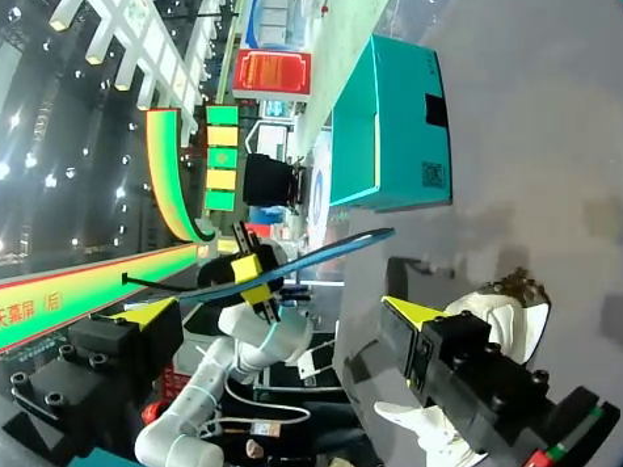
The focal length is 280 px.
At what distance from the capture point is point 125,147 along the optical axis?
5534 millimetres

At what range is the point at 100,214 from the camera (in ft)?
17.00

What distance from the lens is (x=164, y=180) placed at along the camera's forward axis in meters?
6.82

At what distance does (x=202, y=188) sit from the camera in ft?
25.47

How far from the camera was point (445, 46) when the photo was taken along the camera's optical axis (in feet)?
1.29

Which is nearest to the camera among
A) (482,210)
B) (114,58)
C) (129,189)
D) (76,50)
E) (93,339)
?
(93,339)

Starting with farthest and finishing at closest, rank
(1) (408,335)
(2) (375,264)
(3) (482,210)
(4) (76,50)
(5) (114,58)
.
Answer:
(5) (114,58), (4) (76,50), (2) (375,264), (3) (482,210), (1) (408,335)

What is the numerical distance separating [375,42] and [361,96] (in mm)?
260

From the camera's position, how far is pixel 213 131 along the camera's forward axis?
7.35 meters

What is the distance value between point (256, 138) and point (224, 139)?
37.53 inches

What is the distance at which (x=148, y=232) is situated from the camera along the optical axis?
717.4 cm

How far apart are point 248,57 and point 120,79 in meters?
3.50

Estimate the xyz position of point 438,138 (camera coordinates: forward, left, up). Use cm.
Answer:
(42.5, -22.4, 15.6)

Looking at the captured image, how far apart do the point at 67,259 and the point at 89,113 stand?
324.2 centimetres

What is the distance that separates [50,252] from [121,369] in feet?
20.79

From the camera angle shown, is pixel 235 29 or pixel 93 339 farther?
pixel 235 29

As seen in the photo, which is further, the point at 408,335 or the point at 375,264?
the point at 375,264

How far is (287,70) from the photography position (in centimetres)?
644.1

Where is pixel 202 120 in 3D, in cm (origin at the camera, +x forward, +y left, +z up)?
(733.7, 321.4, 336.1)

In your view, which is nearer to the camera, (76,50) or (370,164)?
(370,164)

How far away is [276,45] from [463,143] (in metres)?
7.75

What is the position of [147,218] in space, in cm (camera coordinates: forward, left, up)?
(702.9, 470.3, 34.9)

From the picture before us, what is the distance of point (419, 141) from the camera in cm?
41.8
